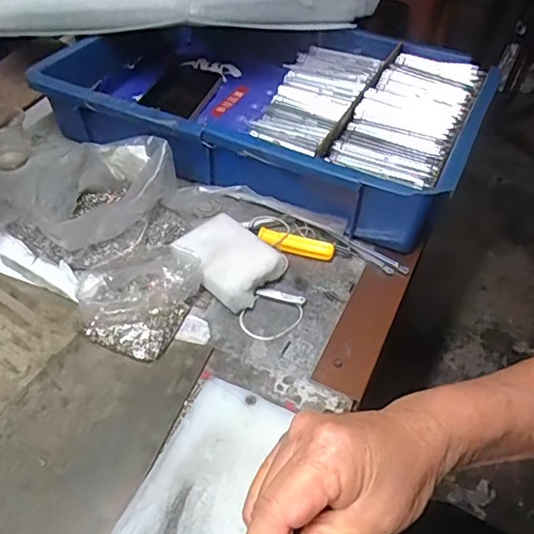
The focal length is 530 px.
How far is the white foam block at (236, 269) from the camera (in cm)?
44.5
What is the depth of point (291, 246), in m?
0.463
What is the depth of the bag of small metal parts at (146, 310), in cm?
41.8
